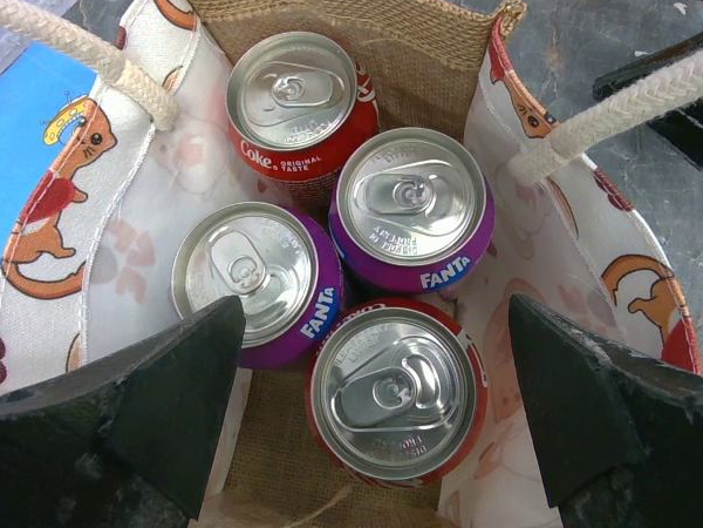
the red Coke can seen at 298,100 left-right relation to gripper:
Left.
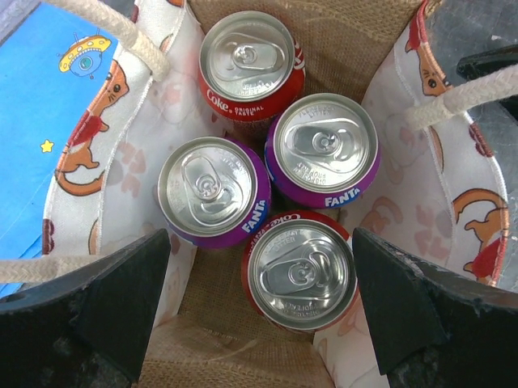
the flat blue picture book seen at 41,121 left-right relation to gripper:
Left.
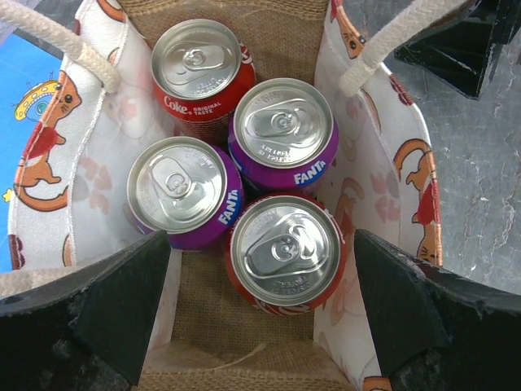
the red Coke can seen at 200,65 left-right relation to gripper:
Left.
